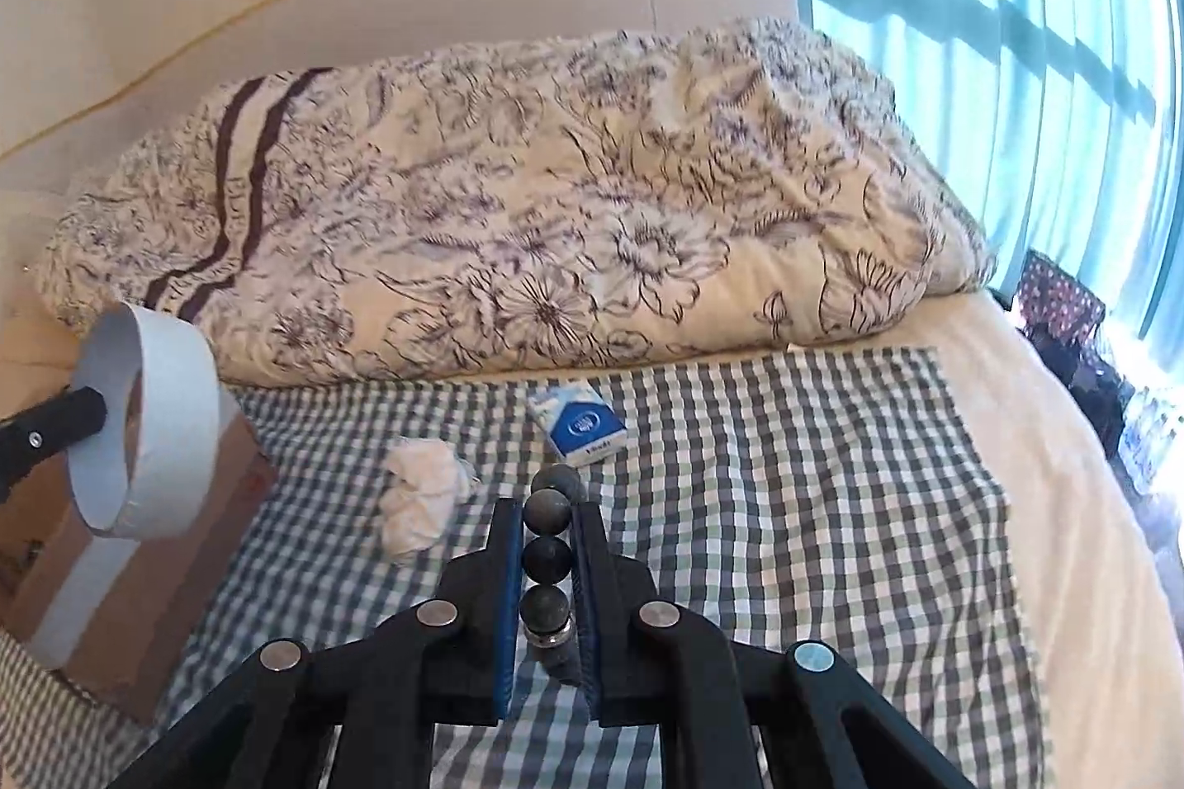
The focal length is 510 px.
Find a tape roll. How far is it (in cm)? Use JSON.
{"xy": [158, 424], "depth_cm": 11.4}
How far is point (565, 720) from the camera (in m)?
0.227
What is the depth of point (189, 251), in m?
0.715
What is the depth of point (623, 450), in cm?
37.8
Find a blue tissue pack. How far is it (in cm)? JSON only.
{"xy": [577, 424], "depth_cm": 37.6}
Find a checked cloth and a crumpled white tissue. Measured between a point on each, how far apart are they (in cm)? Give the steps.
Checked cloth: at (794, 531), depth ≈ 28.9 cm
Crumpled white tissue: at (423, 490), depth ≈ 34.4 cm
Difference in the image plane ≈ 24.5 cm
Depth difference = 34.4 − 28.9 = 5.5 cm
Straight-line distance = √(difference in the image plane² + depth difference²) = √(24.5² + 5.5²) = 25.1 cm
